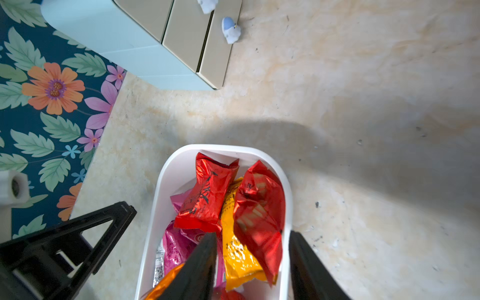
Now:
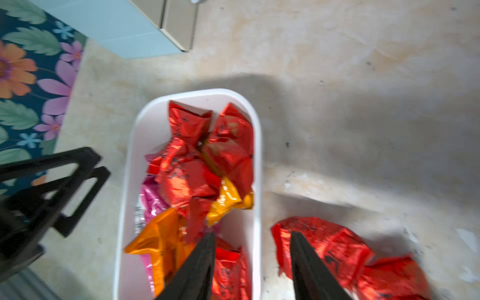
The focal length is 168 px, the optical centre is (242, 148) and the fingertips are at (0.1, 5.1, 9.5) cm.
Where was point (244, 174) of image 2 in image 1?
[271, 253]
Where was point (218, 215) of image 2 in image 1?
[237, 279]
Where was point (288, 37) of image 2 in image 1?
[324, 87]
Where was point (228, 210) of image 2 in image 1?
[248, 276]
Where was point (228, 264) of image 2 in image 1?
out of view
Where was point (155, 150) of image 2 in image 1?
[180, 190]
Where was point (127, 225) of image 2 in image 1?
[148, 267]
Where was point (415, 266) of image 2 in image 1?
out of view
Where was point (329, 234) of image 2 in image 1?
out of view
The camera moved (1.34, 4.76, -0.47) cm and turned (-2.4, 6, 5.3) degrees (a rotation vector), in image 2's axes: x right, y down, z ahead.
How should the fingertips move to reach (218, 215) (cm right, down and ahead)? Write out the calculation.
Same point in image 1: (237, 279)
Lens distortion: small
Without the rotation = (237, 279) rotated by (2.4, -6, -5.3) degrees = (231, 269)
Disparity in y = 269 - 215 = 54 px
Pixels from centre = 269 - 148 = 121 px
Depth = (focal length × move down - pixels from centre × move ahead) / disparity = (168 × 4.76 - 121 × (-0.47)) / 54 = (799.68 - (-56.87)) / 54 = 856.55 / 54 = 15.9 cm
Right of the camera ≈ -2.3 cm
Down from the camera ≈ 6.0 cm
Offset = (right, down, depth) - fingertips = (-2.3, 6.0, 15.9) - (0.1, 5.1, 9.5) = (-2.4, 0.9, 6.4) cm
Would closing now pinch that exact spot? no
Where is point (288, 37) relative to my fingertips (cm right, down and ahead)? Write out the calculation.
Same point in image 1: (324, 87)
Lens distortion: small, but non-square pixels can throw off triangulation
Depth by eye ≈ 22.0 cm
Right of the camera ≈ 6.0 cm
Down from the camera ≈ -13.4 cm
Offset = (right, down, depth) - fingertips = (6.0, -13.4, 22.0) - (0.1, 5.1, 9.5) = (5.9, -18.5, 12.5) cm
Would closing now pinch that exact spot? no
